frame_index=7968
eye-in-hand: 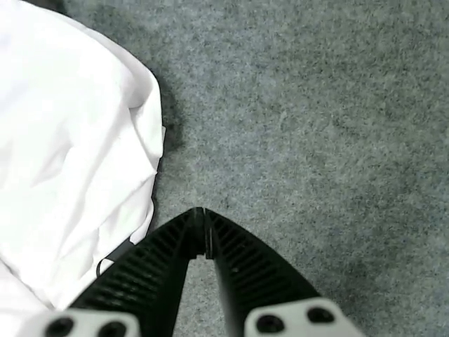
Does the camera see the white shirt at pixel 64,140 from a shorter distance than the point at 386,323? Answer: Yes.
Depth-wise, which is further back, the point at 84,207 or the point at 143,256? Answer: The point at 84,207.
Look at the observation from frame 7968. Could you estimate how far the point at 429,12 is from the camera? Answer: Around 20.6 centimetres.
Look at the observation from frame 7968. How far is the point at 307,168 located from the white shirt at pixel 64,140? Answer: Around 16.4 centimetres.
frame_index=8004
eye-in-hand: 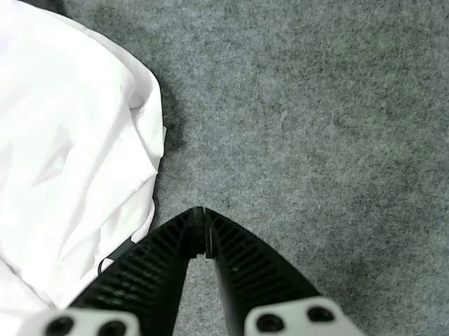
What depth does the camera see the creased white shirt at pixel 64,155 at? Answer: Around 20.5 centimetres.
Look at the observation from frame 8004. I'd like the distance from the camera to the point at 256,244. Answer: Around 10.5 centimetres.
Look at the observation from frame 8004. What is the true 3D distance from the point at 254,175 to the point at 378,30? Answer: Around 12.6 centimetres.
